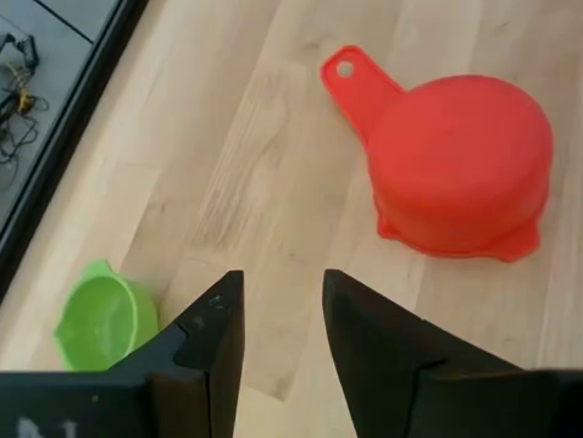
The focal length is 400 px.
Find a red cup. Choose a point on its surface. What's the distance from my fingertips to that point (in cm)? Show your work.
Where the fingertips would meet: pixel (284, 291), depth ≈ 11.0 cm
Red cup: pixel (460, 164), depth ≈ 15.0 cm
Forward = object depth - fingertip depth = 15.0 - 11.0 = 4.0 cm
Right of the fingertips ≈ 7.1 cm
Down from the fingertips ≈ -4.1 cm
Distance = sqrt(forward^2 + right^2 + down^2) = sqrt(4.0^2 + 7.1^2 + (-4.1)^2) = 9.1 cm
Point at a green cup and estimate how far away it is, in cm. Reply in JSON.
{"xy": [104, 319], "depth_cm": 23.5}
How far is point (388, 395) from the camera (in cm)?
6.7
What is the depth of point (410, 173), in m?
0.158
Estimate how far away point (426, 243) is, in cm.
17.8
